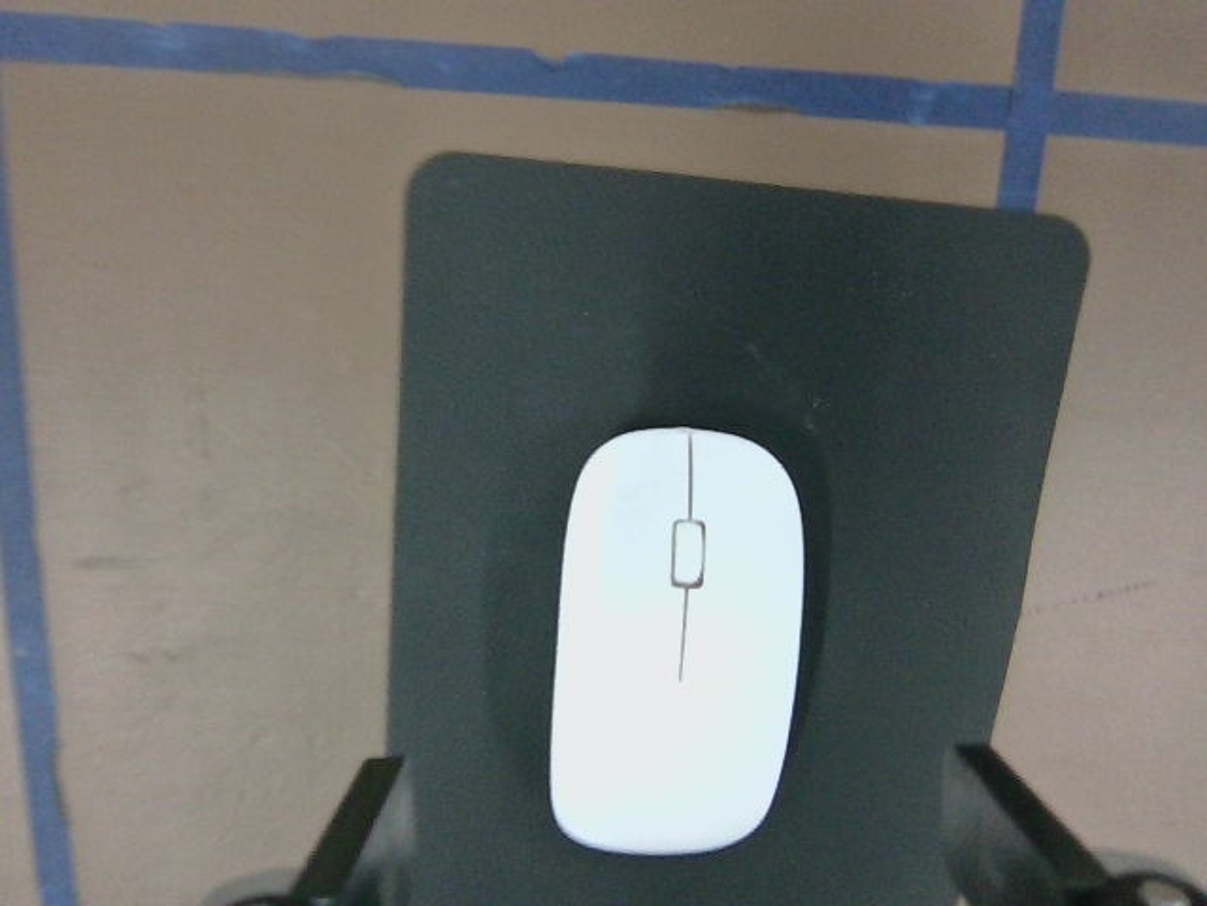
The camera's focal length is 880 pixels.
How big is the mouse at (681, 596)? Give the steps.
Physical span ≈ 10.9 cm
Edges: (663, 854), (694, 429)
Span in the image = √((694 - 663)² + (854 - 429)²) = 426 px
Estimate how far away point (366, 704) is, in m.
0.23
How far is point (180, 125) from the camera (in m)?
0.20
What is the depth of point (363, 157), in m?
0.20
